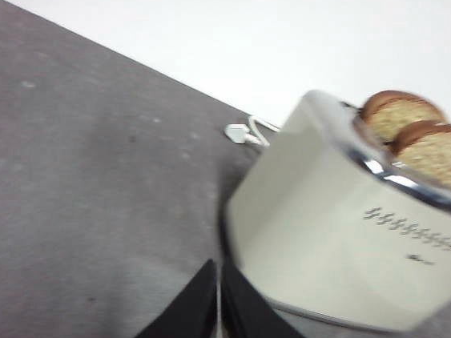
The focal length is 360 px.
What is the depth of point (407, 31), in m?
0.726
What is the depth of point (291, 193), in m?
0.318
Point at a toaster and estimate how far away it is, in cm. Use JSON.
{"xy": [333, 237], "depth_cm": 30.2}
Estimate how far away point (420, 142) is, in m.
0.306
